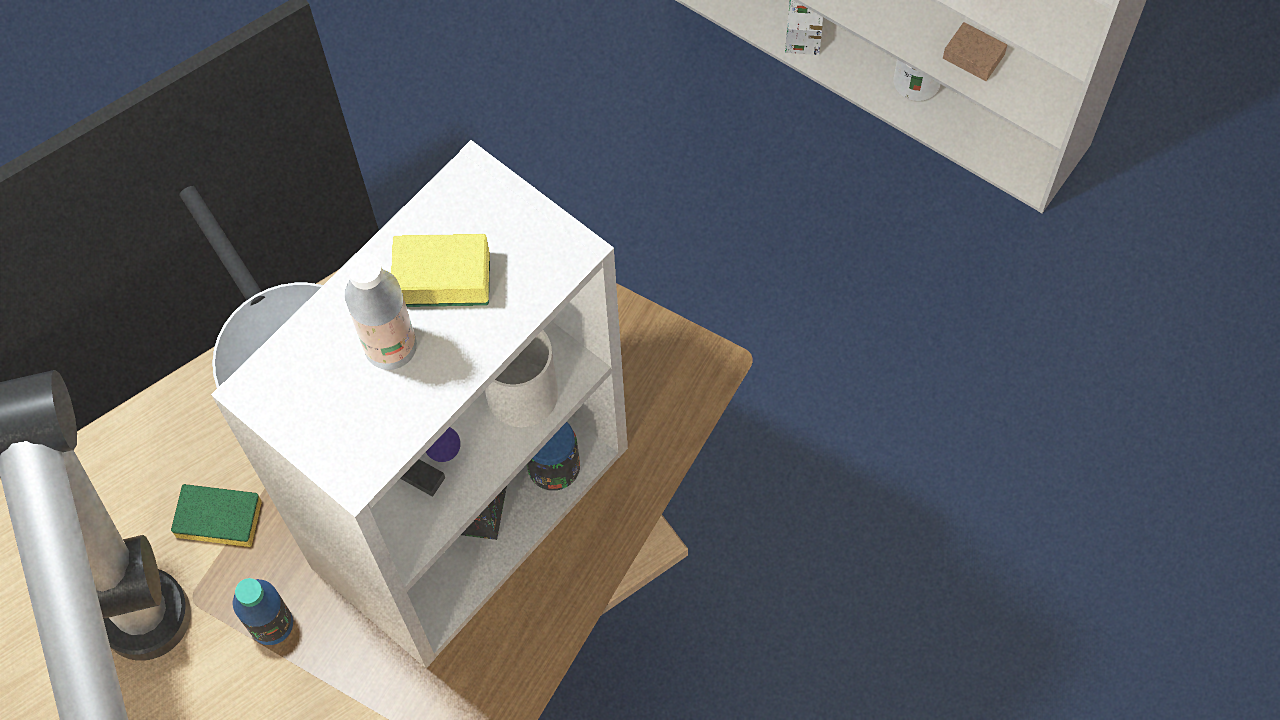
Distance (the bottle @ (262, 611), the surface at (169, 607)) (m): 0.15
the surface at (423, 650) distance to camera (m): 2.20
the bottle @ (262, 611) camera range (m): 2.17
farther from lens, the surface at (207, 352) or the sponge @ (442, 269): surface at (207, 352)
